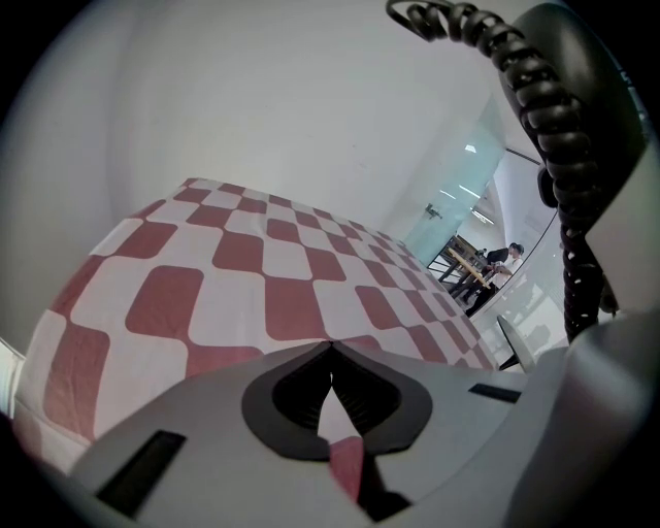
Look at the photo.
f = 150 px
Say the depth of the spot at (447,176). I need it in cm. 112.6 cm
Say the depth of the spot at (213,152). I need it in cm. 62.9 cm
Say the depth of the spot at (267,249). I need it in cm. 23.3 cm
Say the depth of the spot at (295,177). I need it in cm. 87.8 cm
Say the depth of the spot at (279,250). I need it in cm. 24.4 cm
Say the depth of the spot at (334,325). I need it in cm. 17.7 cm
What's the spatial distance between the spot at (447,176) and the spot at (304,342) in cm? 173.4 cm
